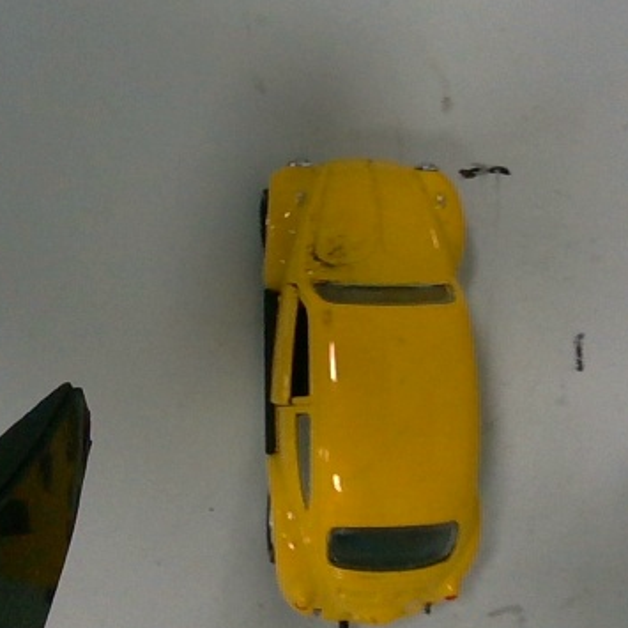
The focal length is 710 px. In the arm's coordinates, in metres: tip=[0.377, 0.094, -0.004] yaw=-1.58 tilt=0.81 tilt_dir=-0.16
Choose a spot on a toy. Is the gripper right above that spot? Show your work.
Toy: at (374, 430)
Spot straight below the gripper: (292, 399)
Gap right in the image ≈ 0.014 m
Gap up in the image ≈ -0.006 m
Image right, in the arm's axes = (cos(yaw), sin(yaw)) = (cos(-1.58), sin(-1.58)) = (-0.009, -1.000)
Image up, in the arm's axes = (-sin(yaw), cos(yaw)) = (1.000, -0.009)
Move = gap right × image right + gap up × image up = 0.014 × (-0.009, -1.000) + (-0.006) × (1.000, -0.009) = (-0.006, -0.014) m
Goal = tip + move = (0.377, 0.094) + (-0.006, -0.014) = (0.371, 0.080) m
Distance to move = √((-0.006)² + (-0.014)²) = 0.015 m
Lined up (within 0.02 m)? 0.015 < 0.02, so yes
